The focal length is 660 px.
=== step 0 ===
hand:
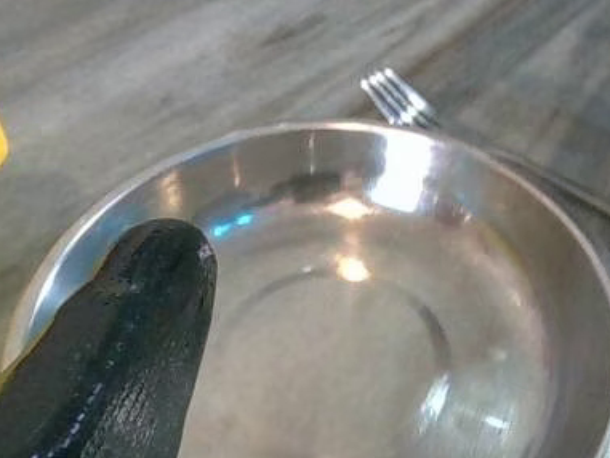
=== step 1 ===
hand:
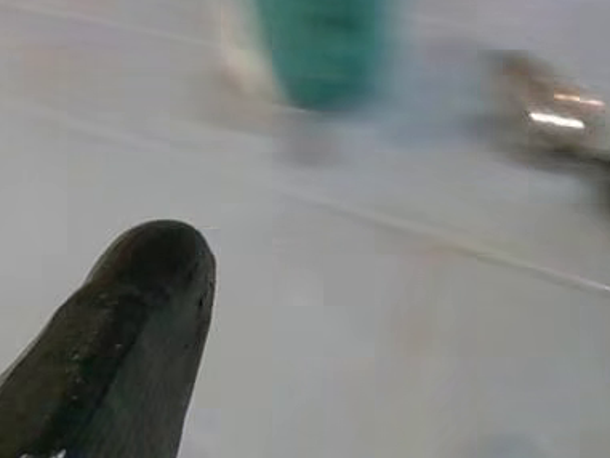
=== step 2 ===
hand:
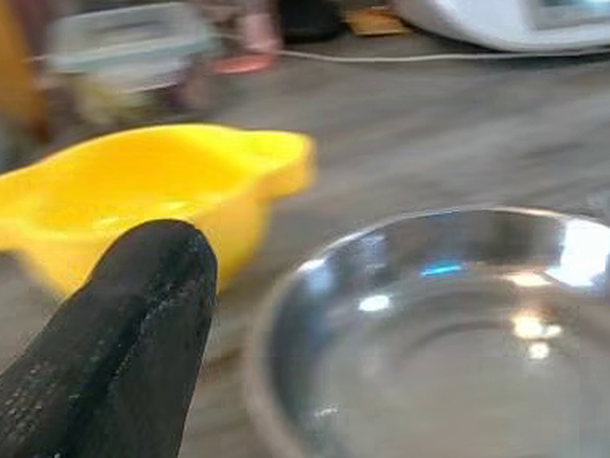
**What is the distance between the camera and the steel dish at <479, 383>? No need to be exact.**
9 inches

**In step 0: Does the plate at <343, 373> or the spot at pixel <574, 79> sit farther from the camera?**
the spot at pixel <574, 79>

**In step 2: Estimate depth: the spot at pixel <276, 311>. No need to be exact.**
9 inches

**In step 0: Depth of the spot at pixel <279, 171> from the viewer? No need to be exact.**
9 inches

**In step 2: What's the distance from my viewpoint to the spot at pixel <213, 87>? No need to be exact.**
21 inches

